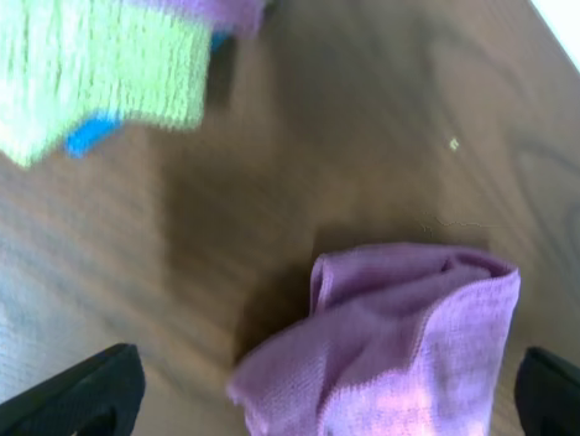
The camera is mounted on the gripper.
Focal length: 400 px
- How far must I push the gripper forward so the fingertips line up with the purple cloth near column 376, row 375?
- 7.1 cm
- To get my fingers lined up with the purple cloth near column 376, row 375, which way and how far do I move sideways?
- right: 2.5 cm
